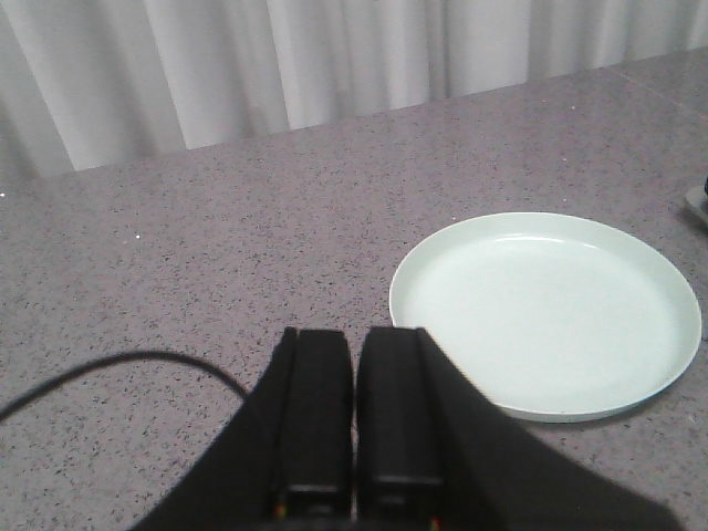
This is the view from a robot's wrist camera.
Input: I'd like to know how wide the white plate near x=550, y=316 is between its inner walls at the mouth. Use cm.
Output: 16.8 cm
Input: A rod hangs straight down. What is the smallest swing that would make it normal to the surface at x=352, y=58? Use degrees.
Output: 87 deg
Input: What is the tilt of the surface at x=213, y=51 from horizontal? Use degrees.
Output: 87 deg
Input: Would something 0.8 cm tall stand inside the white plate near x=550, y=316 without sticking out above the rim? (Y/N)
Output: Y
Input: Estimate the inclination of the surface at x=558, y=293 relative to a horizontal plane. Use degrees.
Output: 1 deg
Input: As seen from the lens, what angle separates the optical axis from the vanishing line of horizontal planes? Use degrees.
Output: 38 deg
